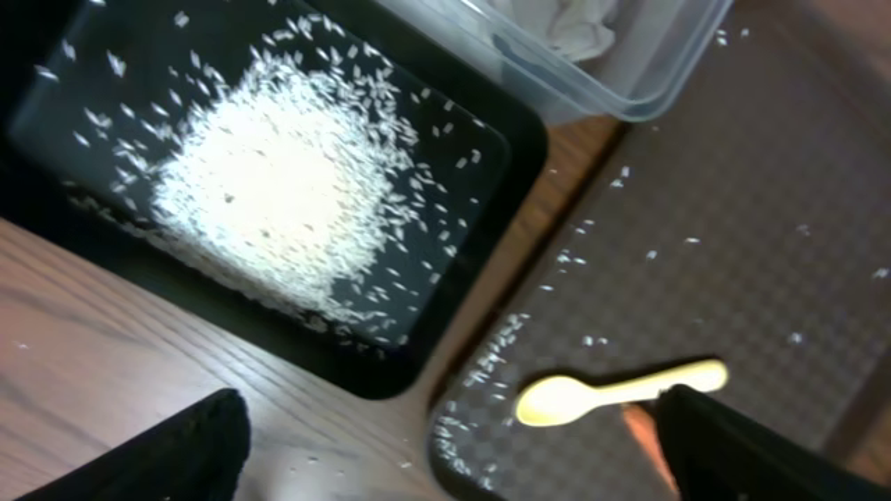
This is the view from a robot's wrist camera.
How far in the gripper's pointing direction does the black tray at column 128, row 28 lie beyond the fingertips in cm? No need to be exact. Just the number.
20
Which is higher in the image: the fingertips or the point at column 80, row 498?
the fingertips
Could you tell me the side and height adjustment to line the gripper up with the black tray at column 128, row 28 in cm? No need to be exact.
left 18, up 7
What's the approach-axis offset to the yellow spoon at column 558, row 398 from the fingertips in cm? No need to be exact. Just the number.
16
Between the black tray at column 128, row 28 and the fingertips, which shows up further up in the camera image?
the black tray at column 128, row 28
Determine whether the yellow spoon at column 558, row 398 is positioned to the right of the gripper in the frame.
yes
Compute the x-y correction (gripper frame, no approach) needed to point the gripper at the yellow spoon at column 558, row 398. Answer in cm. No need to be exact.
right 8, down 15
